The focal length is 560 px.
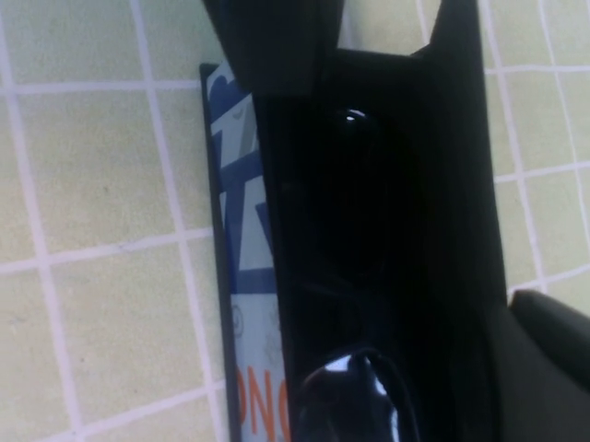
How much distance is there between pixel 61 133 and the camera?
0.525 feet

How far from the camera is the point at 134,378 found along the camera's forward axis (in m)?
0.164

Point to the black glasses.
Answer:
(356, 183)

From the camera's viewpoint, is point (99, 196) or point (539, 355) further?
point (99, 196)

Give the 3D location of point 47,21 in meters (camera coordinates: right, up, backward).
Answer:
(-0.070, 0.060, -0.161)

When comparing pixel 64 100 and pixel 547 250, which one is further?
pixel 547 250

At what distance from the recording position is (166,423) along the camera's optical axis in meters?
0.167

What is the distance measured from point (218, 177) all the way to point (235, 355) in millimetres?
56

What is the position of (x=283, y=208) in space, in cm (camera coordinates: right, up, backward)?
(-0.3, 0.7, -16.8)

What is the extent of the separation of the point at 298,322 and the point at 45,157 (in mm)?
85

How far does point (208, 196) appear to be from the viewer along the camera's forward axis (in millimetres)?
180

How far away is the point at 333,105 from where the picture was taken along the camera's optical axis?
0.174 m

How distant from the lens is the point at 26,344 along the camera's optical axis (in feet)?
0.496

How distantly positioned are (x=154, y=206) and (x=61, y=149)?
3.0cm

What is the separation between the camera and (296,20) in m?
0.116

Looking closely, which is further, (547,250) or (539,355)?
(547,250)

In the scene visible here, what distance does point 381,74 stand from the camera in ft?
0.563

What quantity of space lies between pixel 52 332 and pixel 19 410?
0.070ft
